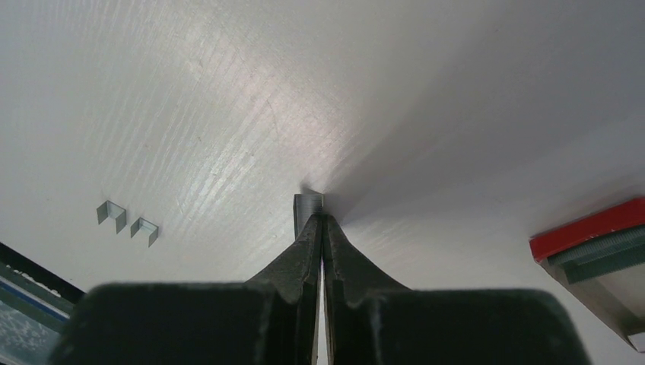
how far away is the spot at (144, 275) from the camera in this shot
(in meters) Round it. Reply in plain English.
The estimated depth of the spot at (144, 275) from the camera is 0.24 meters.
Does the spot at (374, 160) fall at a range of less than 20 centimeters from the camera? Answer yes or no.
yes
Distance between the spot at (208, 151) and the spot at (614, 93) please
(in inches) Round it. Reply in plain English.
Measured in 3D, the distance from the spot at (208, 151) to the spot at (614, 93) is 6 inches.
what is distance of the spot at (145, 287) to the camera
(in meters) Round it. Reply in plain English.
The z-distance from the camera to the spot at (145, 287) is 0.03 meters.
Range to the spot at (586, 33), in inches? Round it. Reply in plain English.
The z-distance from the camera to the spot at (586, 33) is 3 inches.
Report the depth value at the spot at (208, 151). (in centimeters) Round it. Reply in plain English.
Along the camera's viewing axis, the spot at (208, 151) is 14 centimeters out.
